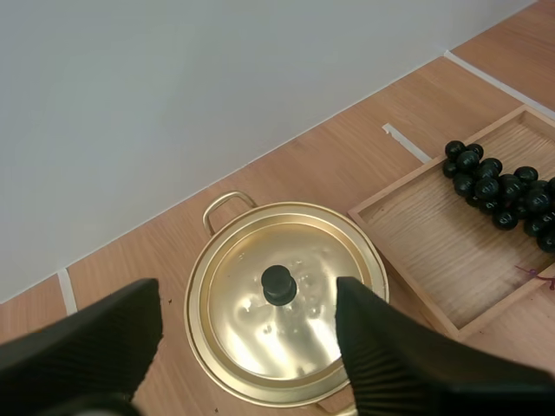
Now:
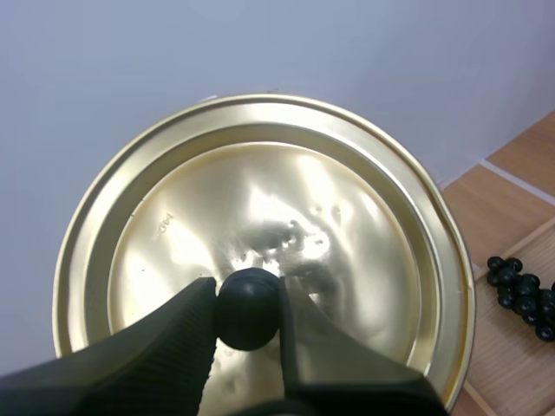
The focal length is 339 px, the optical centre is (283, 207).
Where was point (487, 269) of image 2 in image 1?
[444, 158]
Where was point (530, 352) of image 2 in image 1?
[481, 245]
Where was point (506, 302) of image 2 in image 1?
[463, 187]
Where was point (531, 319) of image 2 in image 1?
[488, 206]
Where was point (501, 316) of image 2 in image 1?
[454, 208]
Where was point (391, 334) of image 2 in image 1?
out of view
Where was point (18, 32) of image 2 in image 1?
out of view
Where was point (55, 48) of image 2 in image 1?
out of view
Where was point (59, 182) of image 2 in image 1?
out of view
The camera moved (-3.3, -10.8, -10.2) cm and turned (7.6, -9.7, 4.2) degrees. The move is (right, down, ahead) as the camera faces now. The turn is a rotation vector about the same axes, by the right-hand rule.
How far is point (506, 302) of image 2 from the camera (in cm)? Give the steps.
In image 1: (463, 187)
Lens distortion: small
Without the rotation = (463, 187) rotated by (-7.6, 9.7, -4.2) degrees = (544, 215)
Shift in y = 215 − 302 = -87 px
Pixels from centre = 215 − 207 = 8 px
Depth = (focal length × move down − pixels from centre × move ahead) / shift = (339 × (-10.8) − 8 × (-10.2)) / (-87) = (-3661.2 − (-81.6)) / (-87) = -3579.6 / (-87) = 41.1 cm
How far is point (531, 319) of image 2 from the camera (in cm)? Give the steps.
In image 1: (488, 206)
Lens distortion: small
Without the rotation = (488, 206) rotated by (-7.6, 9.7, -4.2) degrees = (579, 235)
Shift in y = 235 − 319 = -84 px
Pixels from centre = 235 − 207 = 28 px
Depth = (focal length × move down − pixels from centre × move ahead) / shift = (339 × (-10.8) − 28 × (-10.2)) / (-84) = (-3661.2 − (-285.6)) / (-84) = -3375.6 / (-84) = 40.2 cm
